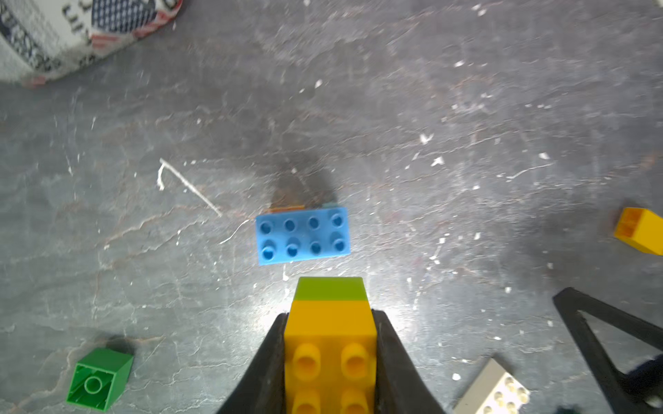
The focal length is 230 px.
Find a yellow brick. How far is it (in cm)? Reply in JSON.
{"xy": [330, 337], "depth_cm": 7.5}
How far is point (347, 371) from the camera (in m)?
0.074
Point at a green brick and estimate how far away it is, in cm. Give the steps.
Position in the image: (314, 288)
Edges: (296, 288), (364, 288)
Size in the image = 364 - 296 = 68 px
Real size: about 2.9 cm
Depth = focal length * real size / size in the image = 230 * 2.9 / 68 = 9.8 cm
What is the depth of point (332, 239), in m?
0.160
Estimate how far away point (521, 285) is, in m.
0.235
